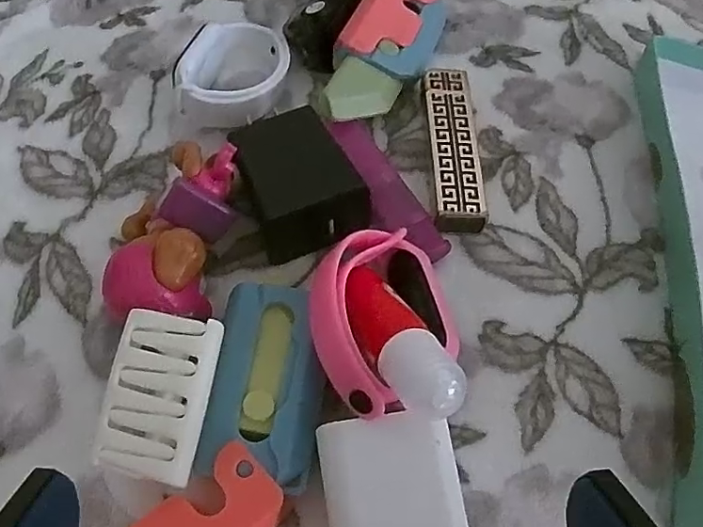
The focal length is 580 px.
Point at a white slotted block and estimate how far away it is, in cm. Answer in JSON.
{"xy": [155, 394], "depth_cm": 16.7}
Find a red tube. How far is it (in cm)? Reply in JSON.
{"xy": [384, 312], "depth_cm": 17.7}
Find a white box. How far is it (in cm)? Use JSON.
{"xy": [391, 484], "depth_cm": 16.8}
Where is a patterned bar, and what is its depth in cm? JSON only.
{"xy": [456, 150], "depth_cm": 22.8}
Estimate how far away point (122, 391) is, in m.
0.166
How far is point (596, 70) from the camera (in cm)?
26.3
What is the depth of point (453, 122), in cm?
23.3
